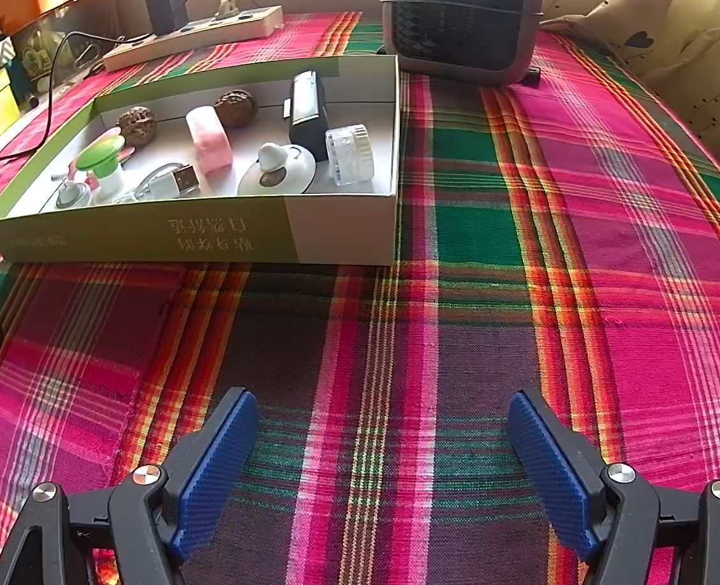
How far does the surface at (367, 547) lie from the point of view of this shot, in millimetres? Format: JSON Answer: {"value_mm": 94}
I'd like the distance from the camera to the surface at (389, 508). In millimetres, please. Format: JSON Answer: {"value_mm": 101}
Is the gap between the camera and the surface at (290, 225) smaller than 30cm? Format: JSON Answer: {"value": true}
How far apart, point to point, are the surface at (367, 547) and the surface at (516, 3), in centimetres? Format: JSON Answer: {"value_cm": 30.4}
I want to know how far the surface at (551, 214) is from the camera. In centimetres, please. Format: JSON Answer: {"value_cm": 17.0}
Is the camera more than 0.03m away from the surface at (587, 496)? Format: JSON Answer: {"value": true}
